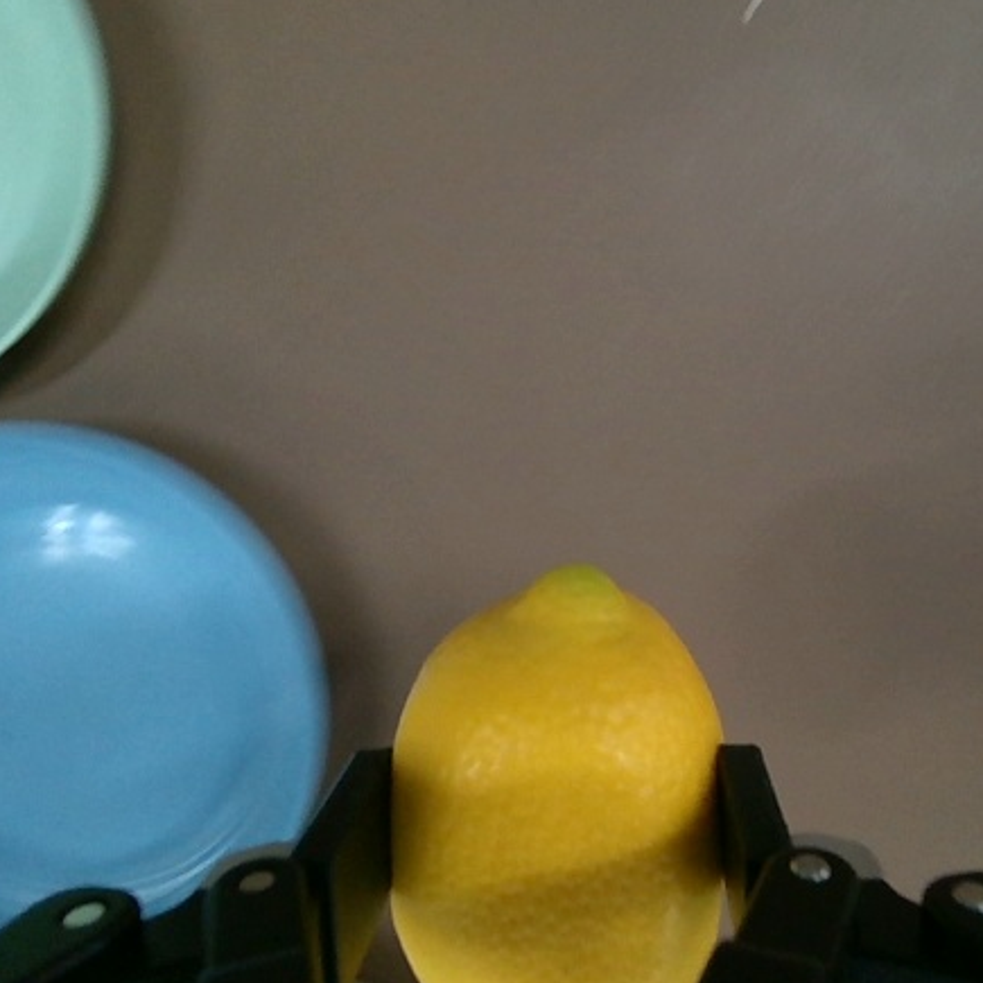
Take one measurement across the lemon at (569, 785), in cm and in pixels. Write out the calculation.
Actual span ~ 5.2 cm
Edge pixels: (394, 785), (715, 785)
Span in the image = 715 - 394 = 321 px
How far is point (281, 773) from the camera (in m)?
0.31
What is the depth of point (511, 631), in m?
0.14
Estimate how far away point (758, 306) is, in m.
0.32
